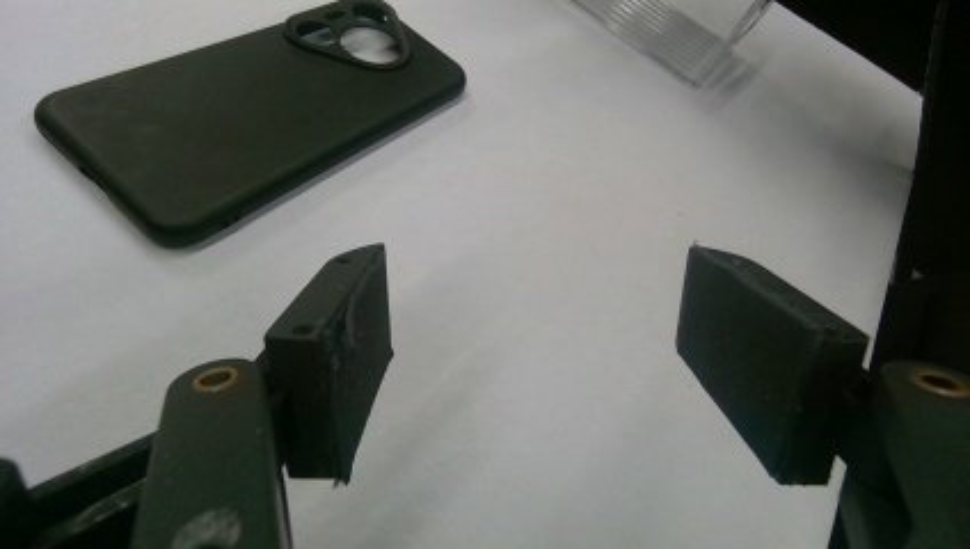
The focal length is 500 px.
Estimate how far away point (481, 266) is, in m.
0.200
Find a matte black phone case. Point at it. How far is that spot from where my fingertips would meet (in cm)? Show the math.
Where the fingertips would meet: pixel (529, 283), depth ~ 11.2 cm
Matte black phone case: pixel (200, 131), depth ~ 18.3 cm
Ahead = object depth - fingertip depth = 18.3 - 11.2 = 7.1 cm
Right of the fingertips ~ -11.5 cm
Down from the fingertips ~ -5.5 cm
Total distance = sqrt(ahead**2 + right**2 + down**2) = sqrt(7.1**2 + (-11.5)**2 + (-5.5)**2) = 14.6 cm
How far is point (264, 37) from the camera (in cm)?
22.0
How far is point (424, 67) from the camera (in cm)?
24.2
